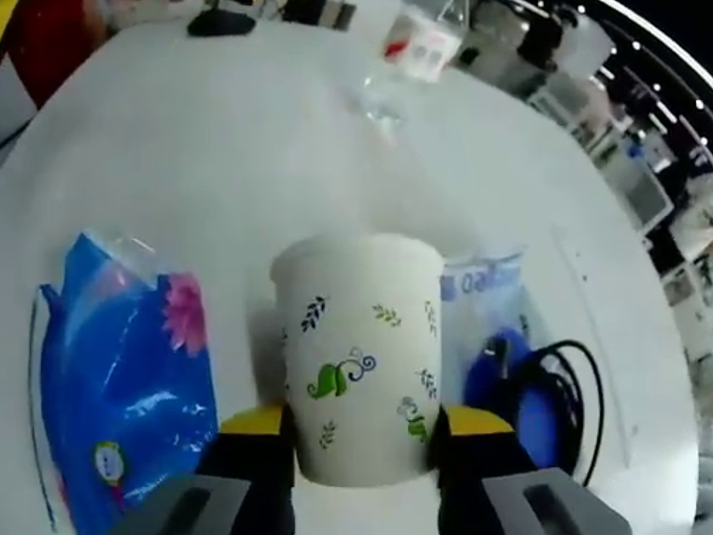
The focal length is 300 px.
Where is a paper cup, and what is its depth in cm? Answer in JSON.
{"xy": [355, 297], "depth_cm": 8.9}
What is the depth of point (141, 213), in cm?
13.6
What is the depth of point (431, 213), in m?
0.219
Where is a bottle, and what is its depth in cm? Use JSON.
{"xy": [424, 37], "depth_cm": 17.7}
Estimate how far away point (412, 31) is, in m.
0.175
